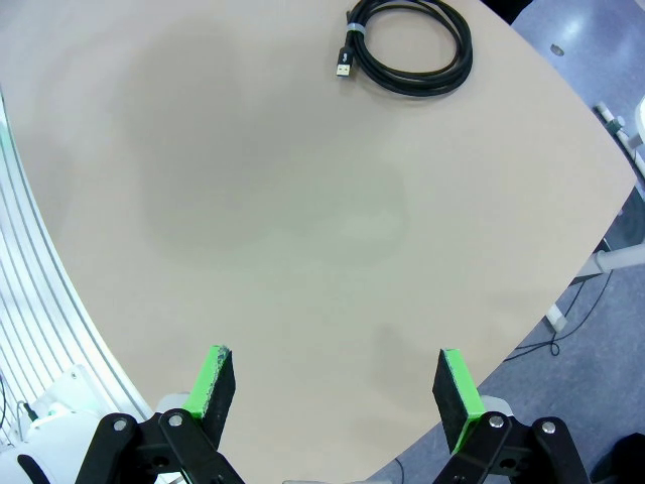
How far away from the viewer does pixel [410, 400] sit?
11.9 inches, roughly.
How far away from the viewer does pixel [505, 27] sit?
14.4 inches, roughly.
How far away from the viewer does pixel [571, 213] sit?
13.0 inches, roughly.
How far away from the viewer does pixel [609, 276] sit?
47.7 inches, roughly.
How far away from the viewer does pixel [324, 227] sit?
12.8 inches, roughly.
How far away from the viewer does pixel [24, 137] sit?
13.5 inches, roughly.
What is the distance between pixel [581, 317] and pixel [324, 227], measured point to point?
My estimate is 54.1 inches.
